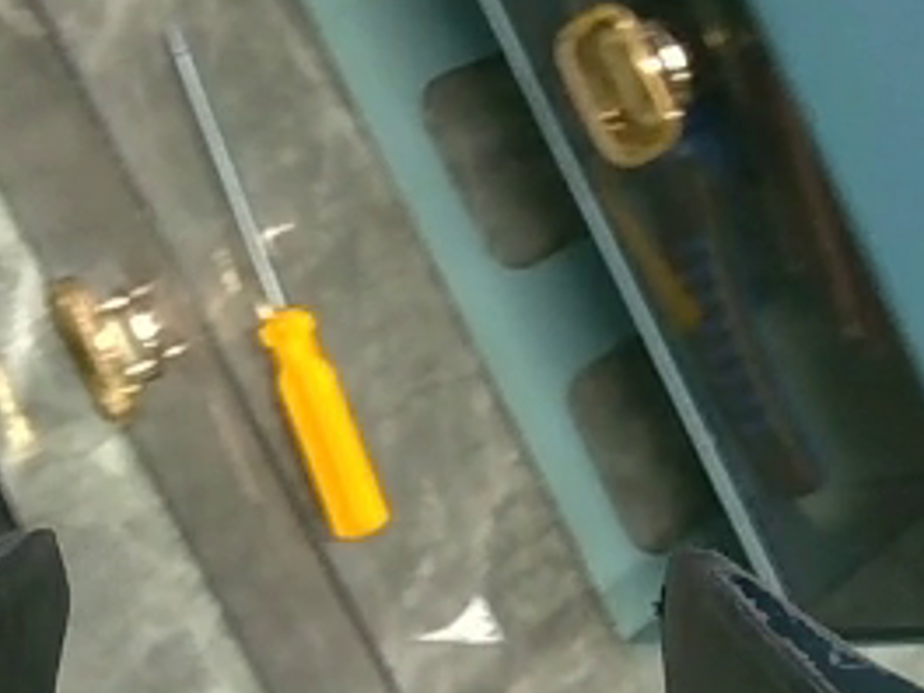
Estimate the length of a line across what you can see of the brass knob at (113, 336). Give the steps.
Real size ≈ 2.4 cm
Edges: (75, 357), (159, 313)
Apparent size = √((159 − 75)² + (357 − 313)²) = 95 px
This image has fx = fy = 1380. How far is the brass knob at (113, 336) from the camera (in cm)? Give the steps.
Distance from the camera = focal length × real size / apparent size = 1380 × 2.4 / 95 = 34.9 cm
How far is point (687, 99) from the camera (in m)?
0.34
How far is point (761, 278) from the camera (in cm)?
36.1
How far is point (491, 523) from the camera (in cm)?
44.5
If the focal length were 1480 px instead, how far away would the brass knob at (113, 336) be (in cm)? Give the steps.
Distance from the camera = focal length × real size / apparent size = 1480 × 2.4 / 95 = 37.4 cm
